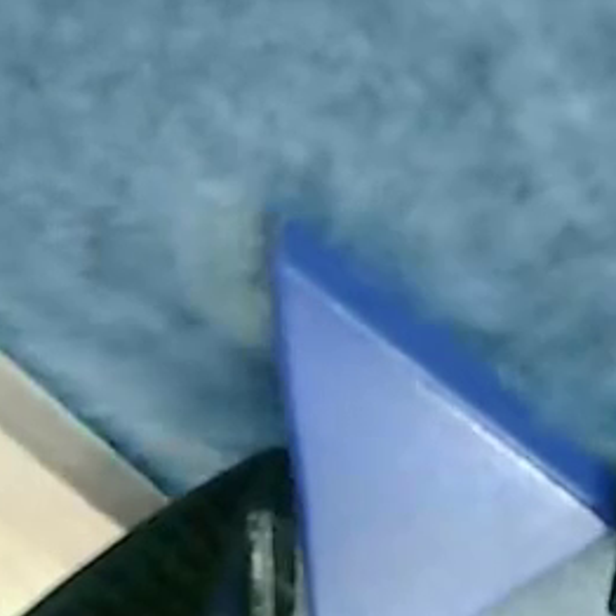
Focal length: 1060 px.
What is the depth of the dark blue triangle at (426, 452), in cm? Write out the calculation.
Real size ≈ 2.8 cm
Opposite edges: (298, 467), (562, 437)
Size in the image = √((562 - 298)² + (467 - 437)²) = 266 px
Depth = focal length × real size / size in the image = 1060 × 2.8 / 266 = 11.2 cm
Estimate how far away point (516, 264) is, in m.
0.103
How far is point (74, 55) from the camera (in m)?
0.095
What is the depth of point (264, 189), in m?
0.101
